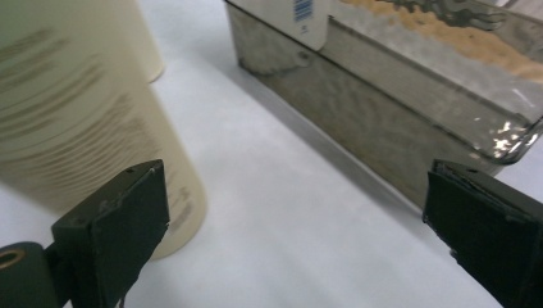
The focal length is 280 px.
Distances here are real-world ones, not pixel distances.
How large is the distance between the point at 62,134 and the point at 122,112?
0.072 feet

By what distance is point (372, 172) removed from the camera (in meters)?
0.225

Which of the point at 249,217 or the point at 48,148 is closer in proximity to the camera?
the point at 48,148

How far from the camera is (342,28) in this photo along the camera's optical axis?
0.349 meters

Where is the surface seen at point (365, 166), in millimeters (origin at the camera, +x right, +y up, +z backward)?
(78, -9, -228)

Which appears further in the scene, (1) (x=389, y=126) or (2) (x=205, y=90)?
(2) (x=205, y=90)

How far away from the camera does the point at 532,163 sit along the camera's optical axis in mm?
226

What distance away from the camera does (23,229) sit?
0.721ft

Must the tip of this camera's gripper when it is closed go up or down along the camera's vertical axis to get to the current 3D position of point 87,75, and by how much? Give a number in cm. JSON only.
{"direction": "up", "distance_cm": 3.6}

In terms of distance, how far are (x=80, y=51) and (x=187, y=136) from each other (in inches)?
6.86

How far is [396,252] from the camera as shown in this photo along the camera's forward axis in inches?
7.56

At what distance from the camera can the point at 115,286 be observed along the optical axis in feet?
0.215

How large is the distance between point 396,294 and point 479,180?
13.6 cm

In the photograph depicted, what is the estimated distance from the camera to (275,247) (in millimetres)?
199

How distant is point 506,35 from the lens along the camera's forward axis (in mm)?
230

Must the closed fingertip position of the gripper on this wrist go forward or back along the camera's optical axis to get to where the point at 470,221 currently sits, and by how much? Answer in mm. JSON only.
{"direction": "back", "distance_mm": 40}

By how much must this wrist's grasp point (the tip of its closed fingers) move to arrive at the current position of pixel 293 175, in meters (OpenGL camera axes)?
(0.011, -0.009, -0.120)

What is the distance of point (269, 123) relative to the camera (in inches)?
10.47

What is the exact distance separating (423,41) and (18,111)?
1.074 feet

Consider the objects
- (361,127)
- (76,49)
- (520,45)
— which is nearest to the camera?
(76,49)

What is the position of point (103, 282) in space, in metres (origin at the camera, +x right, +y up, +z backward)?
(-0.037, -0.029, -0.061)

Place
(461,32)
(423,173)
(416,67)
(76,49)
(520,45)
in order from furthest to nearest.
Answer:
(416,67) > (461,32) > (520,45) > (423,173) > (76,49)

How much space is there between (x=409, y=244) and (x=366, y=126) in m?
0.088

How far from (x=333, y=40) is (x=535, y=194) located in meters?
0.245

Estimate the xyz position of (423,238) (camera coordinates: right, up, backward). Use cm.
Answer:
(10.9, -5.9, -19.7)

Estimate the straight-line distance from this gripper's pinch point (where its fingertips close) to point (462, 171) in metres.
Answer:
0.057

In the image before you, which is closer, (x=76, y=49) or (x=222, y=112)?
(x=76, y=49)
